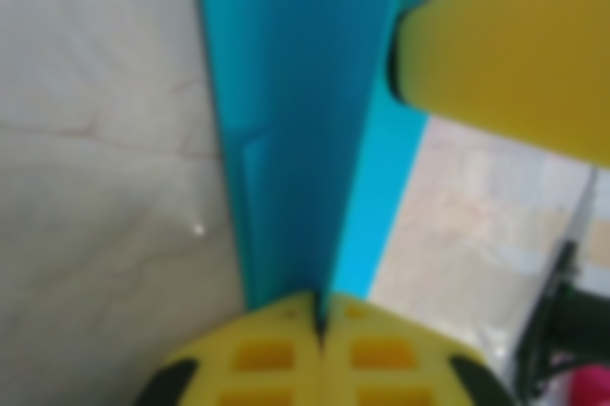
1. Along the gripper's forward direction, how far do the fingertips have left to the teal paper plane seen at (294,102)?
around 0.7 cm
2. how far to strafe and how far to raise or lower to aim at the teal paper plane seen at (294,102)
0.5 cm to the left / 4.9 cm up
